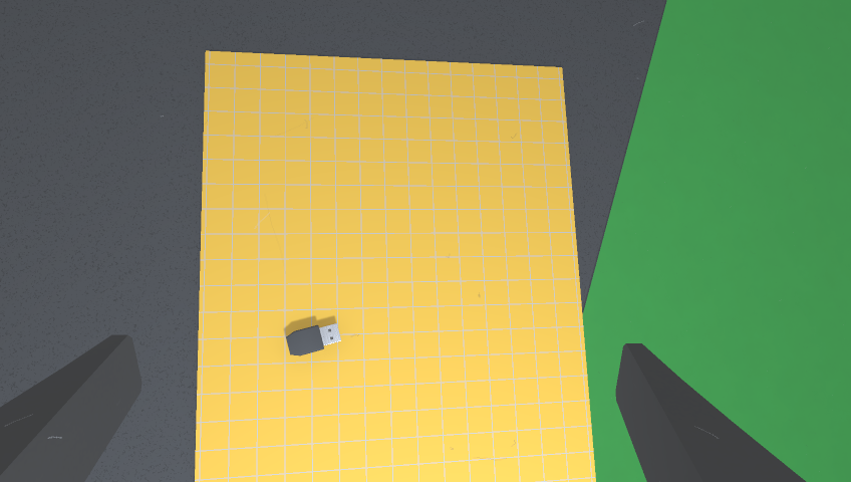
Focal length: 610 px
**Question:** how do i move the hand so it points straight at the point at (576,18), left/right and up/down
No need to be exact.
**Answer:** It needs 0.12m right and 0.03m up.

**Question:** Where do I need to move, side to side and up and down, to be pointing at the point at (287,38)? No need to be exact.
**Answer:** Jog 0.10m left and 0.02m up.

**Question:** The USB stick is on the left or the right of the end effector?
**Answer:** The USB stick? left.

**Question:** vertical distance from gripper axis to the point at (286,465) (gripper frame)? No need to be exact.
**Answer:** Looks like 0.22m down.

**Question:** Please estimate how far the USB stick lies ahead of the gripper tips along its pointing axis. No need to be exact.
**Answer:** About 0.24m along the axis.

